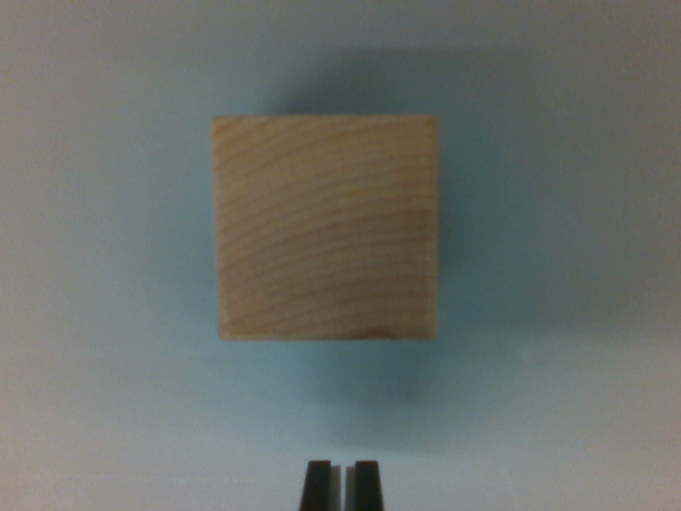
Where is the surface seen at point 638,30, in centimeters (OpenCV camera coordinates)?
(7.3, -5.7, 16.2)

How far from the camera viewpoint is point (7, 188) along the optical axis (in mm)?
165

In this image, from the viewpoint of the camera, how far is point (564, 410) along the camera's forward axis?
0.568ft

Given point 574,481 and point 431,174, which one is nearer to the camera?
point 431,174

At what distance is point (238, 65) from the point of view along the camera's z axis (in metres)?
0.16

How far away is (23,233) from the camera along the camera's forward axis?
16.7 centimetres

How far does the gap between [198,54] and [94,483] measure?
115 mm

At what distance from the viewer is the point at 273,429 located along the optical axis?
173mm

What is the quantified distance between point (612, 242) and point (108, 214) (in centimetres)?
12.9

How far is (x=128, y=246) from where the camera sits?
0.17m

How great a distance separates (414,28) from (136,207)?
0.08 m

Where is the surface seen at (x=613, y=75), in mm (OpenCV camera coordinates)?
(67, -47, 163)

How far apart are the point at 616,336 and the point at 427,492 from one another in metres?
0.07

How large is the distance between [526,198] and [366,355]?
58 mm

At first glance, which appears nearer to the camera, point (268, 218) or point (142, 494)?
point (268, 218)

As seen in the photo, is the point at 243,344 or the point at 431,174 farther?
the point at 243,344

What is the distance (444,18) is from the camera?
0.16 metres

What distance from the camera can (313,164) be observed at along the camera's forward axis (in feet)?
0.41

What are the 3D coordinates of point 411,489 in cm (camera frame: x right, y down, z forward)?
(1.8, 6.1, 17.5)

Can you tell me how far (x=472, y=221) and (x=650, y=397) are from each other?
66 mm

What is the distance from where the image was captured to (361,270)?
0.13 metres
